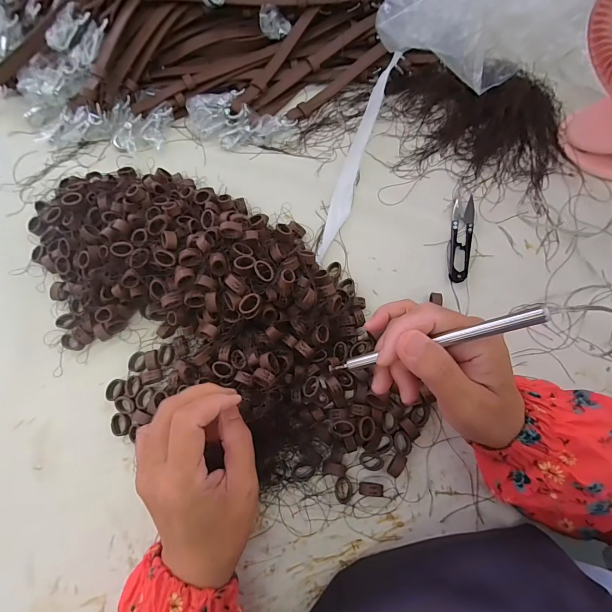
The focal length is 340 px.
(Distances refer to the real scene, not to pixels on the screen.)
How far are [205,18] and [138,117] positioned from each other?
14.3cm

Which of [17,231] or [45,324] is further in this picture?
[17,231]

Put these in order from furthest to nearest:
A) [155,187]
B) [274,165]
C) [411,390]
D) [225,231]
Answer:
1. [274,165]
2. [155,187]
3. [225,231]
4. [411,390]

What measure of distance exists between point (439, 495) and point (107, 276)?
0.371m

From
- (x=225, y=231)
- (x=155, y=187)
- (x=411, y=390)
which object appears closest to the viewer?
(x=411, y=390)

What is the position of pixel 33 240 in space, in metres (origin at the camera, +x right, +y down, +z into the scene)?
(-0.306, -0.073, 0.376)

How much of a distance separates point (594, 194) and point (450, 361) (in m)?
0.326

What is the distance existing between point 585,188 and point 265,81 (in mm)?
386

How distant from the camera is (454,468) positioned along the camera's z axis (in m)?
0.303

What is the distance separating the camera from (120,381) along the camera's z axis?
0.328 m

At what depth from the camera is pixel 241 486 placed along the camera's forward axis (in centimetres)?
22.6

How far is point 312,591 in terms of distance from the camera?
0.278m

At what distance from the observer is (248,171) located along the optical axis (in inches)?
15.75

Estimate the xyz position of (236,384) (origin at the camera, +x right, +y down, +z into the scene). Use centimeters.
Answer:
(-6.3, 7.1, 30.3)

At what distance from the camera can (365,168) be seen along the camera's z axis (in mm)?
393

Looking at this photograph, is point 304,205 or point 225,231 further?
point 304,205

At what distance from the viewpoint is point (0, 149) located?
41.2cm

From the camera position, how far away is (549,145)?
378mm

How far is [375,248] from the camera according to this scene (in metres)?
0.371

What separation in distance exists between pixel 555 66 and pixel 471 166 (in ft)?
0.589

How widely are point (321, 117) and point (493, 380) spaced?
36.5 centimetres

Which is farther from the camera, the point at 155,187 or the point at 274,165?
the point at 274,165

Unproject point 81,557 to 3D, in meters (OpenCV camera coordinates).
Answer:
(-0.193, 0.217, 0.289)
